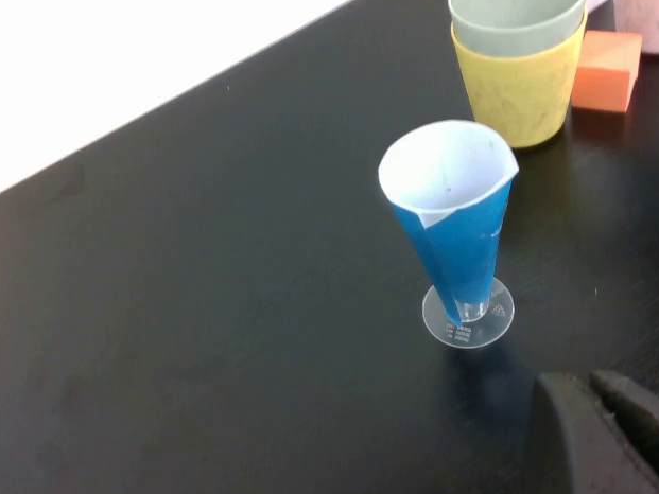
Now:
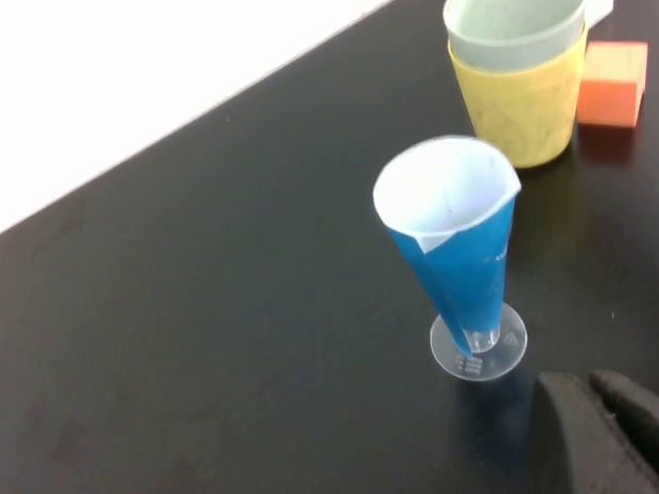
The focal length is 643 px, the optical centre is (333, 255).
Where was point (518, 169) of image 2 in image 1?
[514, 150]
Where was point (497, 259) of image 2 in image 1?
[491, 236]
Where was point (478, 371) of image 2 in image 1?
[466, 339]
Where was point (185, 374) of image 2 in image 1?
[188, 334]
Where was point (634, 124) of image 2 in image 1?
[625, 110]
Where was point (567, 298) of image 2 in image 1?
[552, 275]
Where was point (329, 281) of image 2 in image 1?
[328, 251]
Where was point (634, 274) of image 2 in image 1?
[616, 254]
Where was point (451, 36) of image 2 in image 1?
[455, 21]
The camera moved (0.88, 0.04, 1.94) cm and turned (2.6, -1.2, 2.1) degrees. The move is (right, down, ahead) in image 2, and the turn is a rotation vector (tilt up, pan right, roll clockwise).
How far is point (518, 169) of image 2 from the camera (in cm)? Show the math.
Same point in image 1: (514, 150)
Lens distortion: small
Without the rotation = (514, 150) rotated by (-2.6, 1.2, -2.1) degrees = (524, 172)
Disparity in x = 524 - 518 = 6 px, too small to triangulate
Depth ~ 44.4 cm
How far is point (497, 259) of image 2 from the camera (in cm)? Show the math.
Same point in image 1: (491, 236)
Lens distortion: small
Without the rotation = (491, 236) rotated by (-2.6, 1.2, -2.1) degrees = (505, 259)
Disparity in x = 505 - 497 = 8 px, too small to triangulate
Depth ~ 28.0 cm
